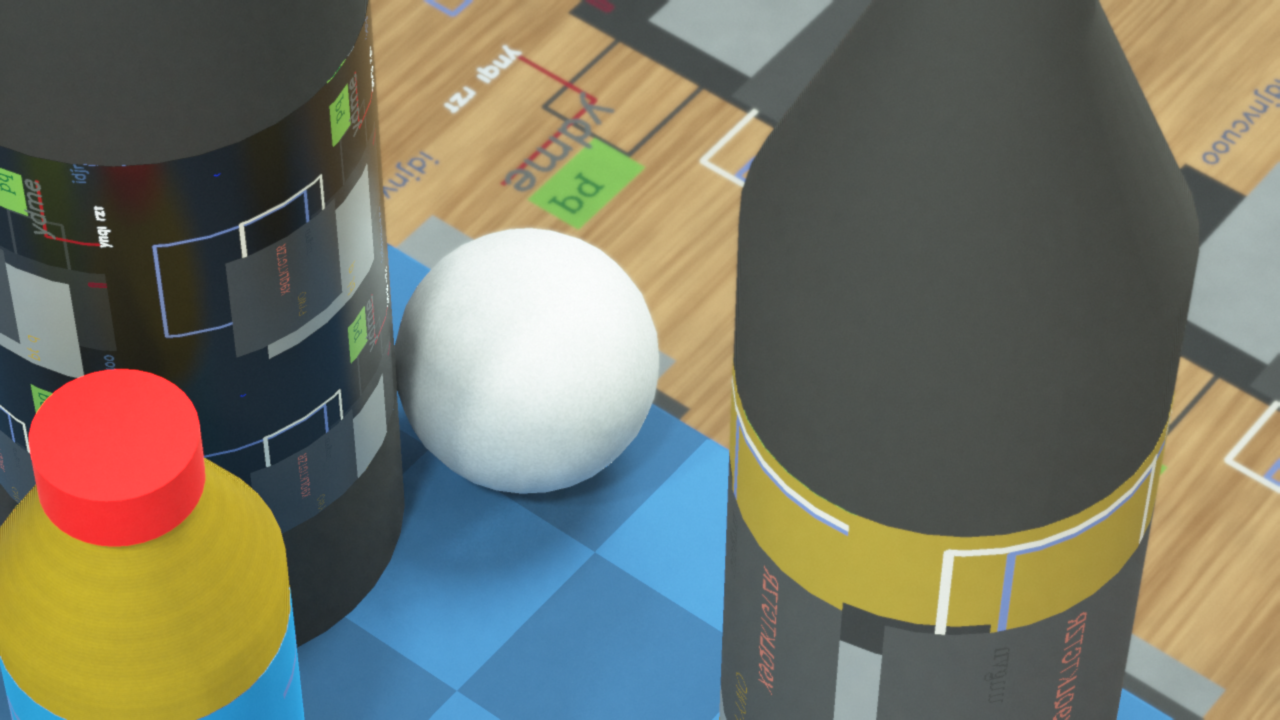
Along the camera's viewing axis, the bottle at (141,569) is 670 mm out.
The estimated width of the ball is 55 mm.
The distance from the camera to the ball comes out to 779 mm.
The bottle at (141,569) and the ball at (526,361) are 133 mm apart.
